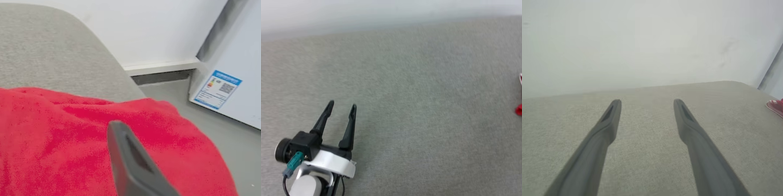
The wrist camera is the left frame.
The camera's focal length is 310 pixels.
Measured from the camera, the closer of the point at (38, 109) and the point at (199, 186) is the point at (38, 109).
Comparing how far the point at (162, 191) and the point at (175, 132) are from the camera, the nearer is the point at (162, 191).
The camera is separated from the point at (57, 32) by 37.4 cm.
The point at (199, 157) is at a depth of 26.9 cm.
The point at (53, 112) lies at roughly 21.1 cm from the camera.
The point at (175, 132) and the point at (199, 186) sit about 5.1 cm from each other.
